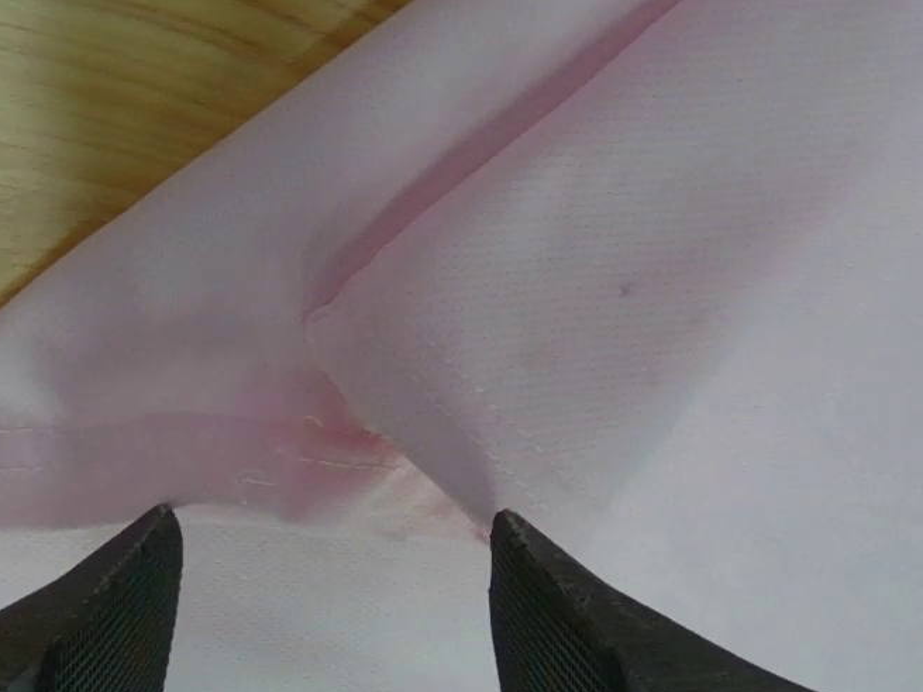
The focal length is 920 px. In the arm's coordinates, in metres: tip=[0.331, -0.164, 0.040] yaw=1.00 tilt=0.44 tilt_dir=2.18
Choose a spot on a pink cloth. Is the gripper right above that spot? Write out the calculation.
Pink cloth: at (703, 261)
Where the gripper would land: (308, 445)
Offset right in the picture ≈ 0.075 m
Offset up in the picture ≈ 0.034 m
Picture right, in the arm's axes = (cos(yaw), sin(yaw)) = (cos(1.00), sin(1.00)) = (0.540, 0.841)
Picture up, in the arm's axes = (-sin(yaw), cos(yaw)) = (-0.841, 0.540)
Move = offset right · picture right + offset up · picture up = 0.075 · (0.540, 0.841) + 0.034 · (-0.841, 0.540) = (0.012, 0.081) m
Goal = tip + move = (0.331, -0.164) + (0.012, 0.081) = (0.343, -0.083) m
Distance to move = √(0.012² + 0.081²) = 0.082 m
Lined up (within 0.02 m)? 0.082 ≥ 0.02, so no
